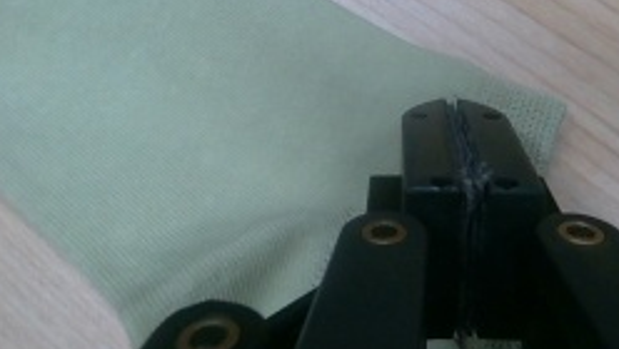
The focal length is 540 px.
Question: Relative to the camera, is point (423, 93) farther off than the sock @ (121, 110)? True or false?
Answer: false

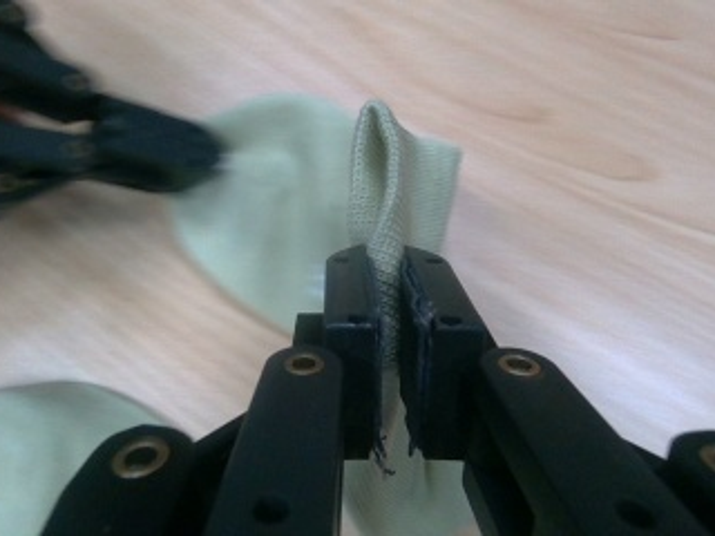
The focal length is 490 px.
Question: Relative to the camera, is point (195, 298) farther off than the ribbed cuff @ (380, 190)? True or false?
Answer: true

